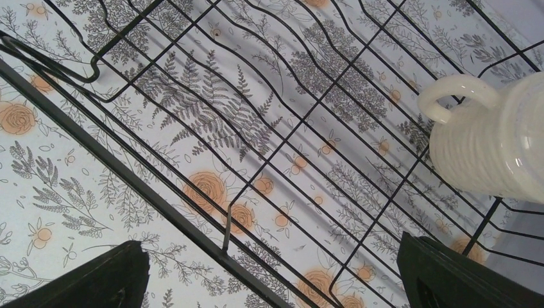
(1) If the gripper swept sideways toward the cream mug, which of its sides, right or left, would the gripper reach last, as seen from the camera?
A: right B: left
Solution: A
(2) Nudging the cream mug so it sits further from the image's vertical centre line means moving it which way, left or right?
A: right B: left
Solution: A
